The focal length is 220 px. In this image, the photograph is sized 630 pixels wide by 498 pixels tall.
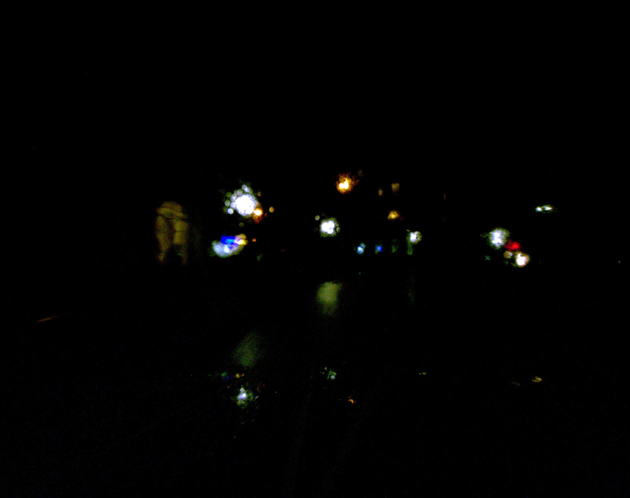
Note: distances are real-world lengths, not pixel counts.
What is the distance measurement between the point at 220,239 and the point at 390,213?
71.8 feet

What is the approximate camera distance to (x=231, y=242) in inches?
1011

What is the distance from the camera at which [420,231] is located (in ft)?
105

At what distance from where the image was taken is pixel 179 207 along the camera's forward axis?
945 centimetres

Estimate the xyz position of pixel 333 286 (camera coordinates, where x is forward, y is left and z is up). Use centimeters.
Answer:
(1025, -78, -163)

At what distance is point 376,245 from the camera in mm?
29195

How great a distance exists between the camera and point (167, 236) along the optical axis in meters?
14.3

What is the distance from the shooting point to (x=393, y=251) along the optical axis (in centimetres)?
3671

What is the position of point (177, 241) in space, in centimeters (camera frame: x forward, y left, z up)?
(1198, 751, 57)

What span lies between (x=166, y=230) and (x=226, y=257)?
1124 cm

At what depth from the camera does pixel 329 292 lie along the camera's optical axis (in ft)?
29.4

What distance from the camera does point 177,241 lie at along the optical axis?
1197 cm

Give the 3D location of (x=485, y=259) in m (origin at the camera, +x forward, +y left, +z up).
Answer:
(36.38, -27.92, -1.24)

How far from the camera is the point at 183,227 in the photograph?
1011 cm
